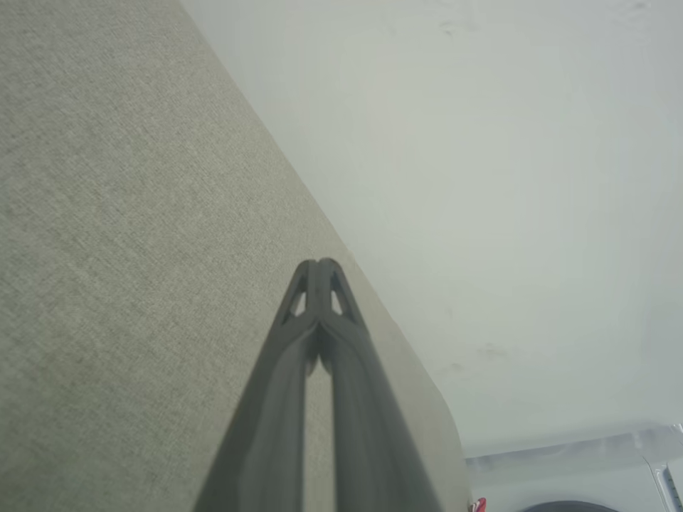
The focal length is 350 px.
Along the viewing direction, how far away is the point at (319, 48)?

51.4 cm

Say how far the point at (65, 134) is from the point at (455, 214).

61.7 cm

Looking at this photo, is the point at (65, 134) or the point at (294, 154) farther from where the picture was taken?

The point at (294, 154)

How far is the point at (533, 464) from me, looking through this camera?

111.0 cm

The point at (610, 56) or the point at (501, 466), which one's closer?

The point at (610, 56)

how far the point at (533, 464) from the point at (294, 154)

118.8 cm

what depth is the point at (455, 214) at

67.0 cm

